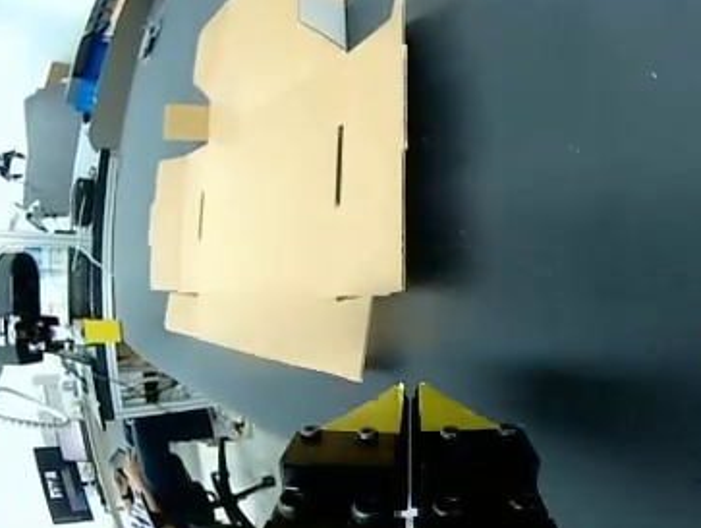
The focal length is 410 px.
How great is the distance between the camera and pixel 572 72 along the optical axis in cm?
12.1

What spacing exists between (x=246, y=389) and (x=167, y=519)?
1643mm

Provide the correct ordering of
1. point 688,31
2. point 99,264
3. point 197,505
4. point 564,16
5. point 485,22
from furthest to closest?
point 197,505
point 99,264
point 485,22
point 564,16
point 688,31

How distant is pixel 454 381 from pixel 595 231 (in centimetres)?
8.2

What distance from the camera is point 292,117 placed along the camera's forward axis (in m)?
0.252

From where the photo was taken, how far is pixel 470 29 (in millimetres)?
154

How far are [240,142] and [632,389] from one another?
30.3cm

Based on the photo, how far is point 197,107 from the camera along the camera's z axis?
0.355 meters

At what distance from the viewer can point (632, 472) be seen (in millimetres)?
101

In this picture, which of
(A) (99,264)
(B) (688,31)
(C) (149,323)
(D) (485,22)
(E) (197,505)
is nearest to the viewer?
(B) (688,31)

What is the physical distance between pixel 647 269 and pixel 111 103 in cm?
204.2

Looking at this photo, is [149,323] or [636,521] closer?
[636,521]

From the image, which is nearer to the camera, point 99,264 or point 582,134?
point 582,134

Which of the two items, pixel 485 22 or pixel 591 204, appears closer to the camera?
pixel 591 204

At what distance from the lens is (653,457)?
97 mm

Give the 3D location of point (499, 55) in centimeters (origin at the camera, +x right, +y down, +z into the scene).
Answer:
(5.9, -8.6, 14.4)

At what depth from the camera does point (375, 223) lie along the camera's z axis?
0.191 m

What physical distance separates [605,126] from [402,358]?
0.419 feet

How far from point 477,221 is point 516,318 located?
4.0cm

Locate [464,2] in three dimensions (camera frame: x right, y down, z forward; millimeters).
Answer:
(49, -122, 156)

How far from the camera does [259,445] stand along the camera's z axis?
174.9 centimetres

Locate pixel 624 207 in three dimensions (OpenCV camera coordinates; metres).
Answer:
(0.088, -0.018, 0.110)

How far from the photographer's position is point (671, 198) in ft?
0.320
